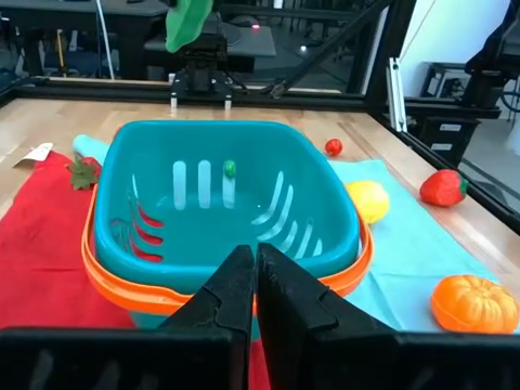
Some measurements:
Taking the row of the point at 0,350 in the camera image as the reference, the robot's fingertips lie above it.
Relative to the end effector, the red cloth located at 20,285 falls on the left.
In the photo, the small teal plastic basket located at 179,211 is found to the left of the gripper.
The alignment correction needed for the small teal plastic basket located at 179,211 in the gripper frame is 5.6 centimeters left and 8.2 centimeters down.
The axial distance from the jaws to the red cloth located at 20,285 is 13.1 centimeters.
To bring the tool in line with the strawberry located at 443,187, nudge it right.
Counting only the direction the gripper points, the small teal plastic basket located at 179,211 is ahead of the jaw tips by 24.3 centimeters.
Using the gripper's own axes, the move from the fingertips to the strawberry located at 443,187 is 24.5 centimeters right, 7.0 centimeters down and 28.7 centimeters forward.
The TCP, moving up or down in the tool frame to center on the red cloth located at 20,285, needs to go 9.8 centimeters down.
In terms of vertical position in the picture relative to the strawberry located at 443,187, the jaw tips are further down.
